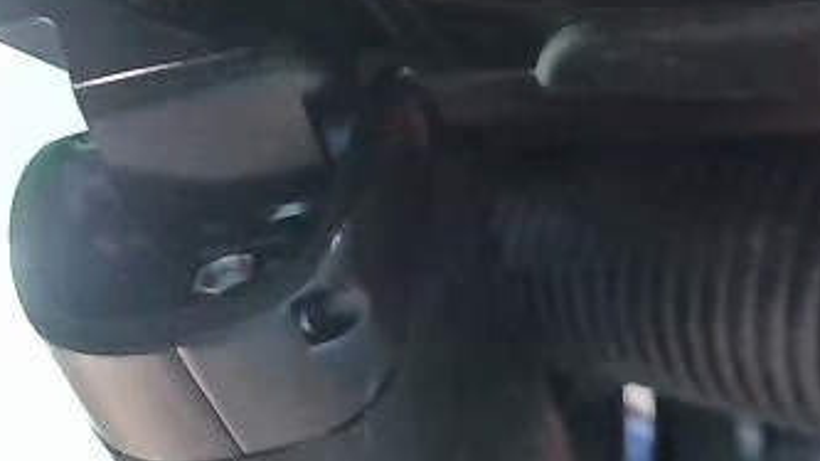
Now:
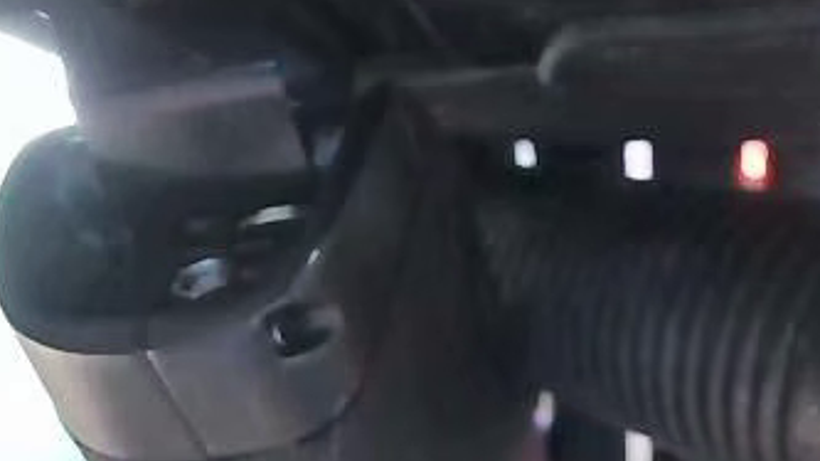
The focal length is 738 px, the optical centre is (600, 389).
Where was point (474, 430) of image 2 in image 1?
on the gripper
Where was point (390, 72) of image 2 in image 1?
on the gripper
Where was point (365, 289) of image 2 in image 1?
on the gripper
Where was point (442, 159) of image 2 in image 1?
on the gripper
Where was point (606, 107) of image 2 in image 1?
on the gripper
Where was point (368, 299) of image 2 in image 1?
on the gripper
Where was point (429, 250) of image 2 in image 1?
on the gripper
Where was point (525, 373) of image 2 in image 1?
on the gripper
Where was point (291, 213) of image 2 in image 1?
on the gripper
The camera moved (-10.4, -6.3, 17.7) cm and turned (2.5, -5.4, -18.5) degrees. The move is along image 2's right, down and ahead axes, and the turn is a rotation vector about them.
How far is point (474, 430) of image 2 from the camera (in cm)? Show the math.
In image 1: it moves with the camera, so can't triangulate
Depth by eye ≈ 7.5 cm
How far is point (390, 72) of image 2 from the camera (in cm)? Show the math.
In image 1: it moves with the camera, so can't triangulate
Depth by eye ≈ 6.0 cm
